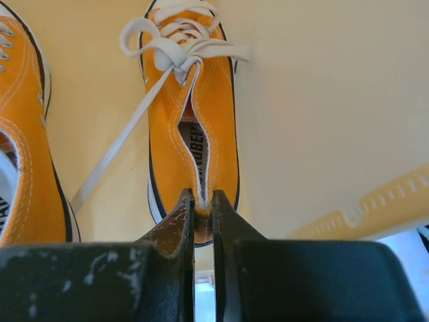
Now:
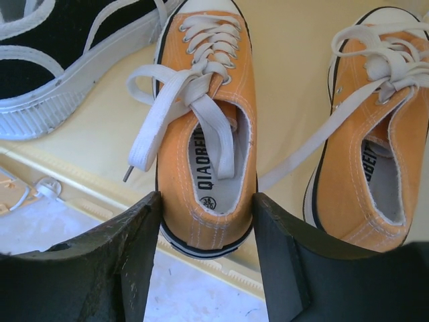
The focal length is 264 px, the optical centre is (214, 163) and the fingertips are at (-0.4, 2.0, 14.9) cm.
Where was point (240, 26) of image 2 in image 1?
[12, 30]
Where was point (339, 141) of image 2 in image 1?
[159, 133]
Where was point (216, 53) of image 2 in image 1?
out of view
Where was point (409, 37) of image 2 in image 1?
[195, 15]
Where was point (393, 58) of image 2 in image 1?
[168, 47]
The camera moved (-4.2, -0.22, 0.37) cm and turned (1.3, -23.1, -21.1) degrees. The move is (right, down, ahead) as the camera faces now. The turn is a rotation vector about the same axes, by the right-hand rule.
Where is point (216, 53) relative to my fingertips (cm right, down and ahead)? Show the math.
Same point in image 1: out of view, so can't triangulate
Depth by eye ≈ 18.1 cm
Right of the camera = (x − centre x) × depth / focal length = (216 − 214) × 18.1 / 264 = 0.1 cm
Down from the camera = (y − centre y) × depth / focal length = (53 − 163) × 18.1 / 264 = -7.5 cm
Offset = (right, down, depth) − fingertips = (0.1, -7.5, 18.1) − (-0.4, 2.0, 14.9) = (0.5, -9.5, 3.2) cm
Between the fingers? no
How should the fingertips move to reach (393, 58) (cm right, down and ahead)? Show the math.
Same point in image 1: (168, 47)
Lens distortion: small
Without the rotation = (168, 47) rotated by (-1.3, 23.1, 21.1) degrees = (320, 60)
Shift in x = 320 − 393 = -73 px
Pixels from centre = 320 − 214 = 106 px
Depth = (focal length × move right − pixels from centre × move ahead) / shift = (264 × (-4.2) − 106 × 0.37) / (-73) = (-1108.8 − 39.22) / (-73) = -1148.02 / (-73) = 15.7 cm
Right of the camera ≈ 10.8 cm
Down from the camera ≈ -6.4 cm
Offset = (right, down, depth) − fingertips = (10.8, -6.4, 15.7) − (-0.4, 2.0, 14.9) = (11.2, -8.4, 0.8) cm
Between the fingers? no
